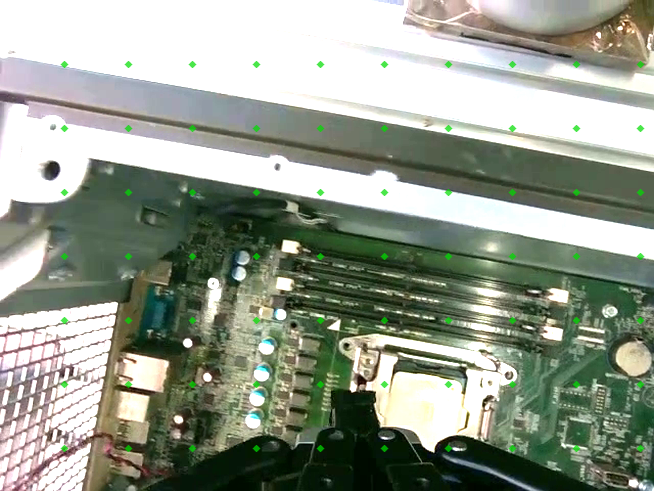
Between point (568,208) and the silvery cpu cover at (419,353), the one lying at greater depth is the silvery cpu cover at (419,353).
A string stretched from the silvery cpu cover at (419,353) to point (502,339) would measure 4.8 cm.
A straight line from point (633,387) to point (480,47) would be 22.7 cm long.
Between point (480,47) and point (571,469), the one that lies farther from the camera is point (480,47).
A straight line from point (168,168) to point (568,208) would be 8.6 cm long.
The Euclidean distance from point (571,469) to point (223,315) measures 21.7 cm.
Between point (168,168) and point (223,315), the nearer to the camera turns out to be point (168,168).
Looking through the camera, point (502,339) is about 22.9 cm away.
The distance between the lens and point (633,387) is 23.0 cm.
